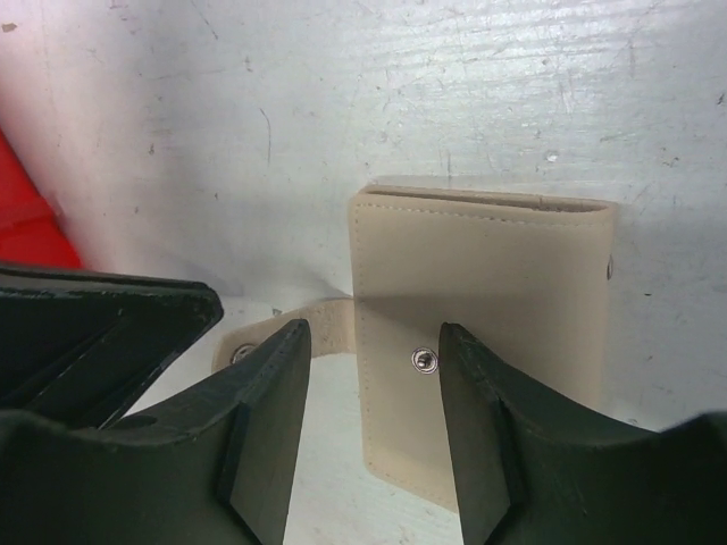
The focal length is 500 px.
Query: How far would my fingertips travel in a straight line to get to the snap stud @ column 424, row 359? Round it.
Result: Around 2 centimeters to the snap stud @ column 424, row 359.
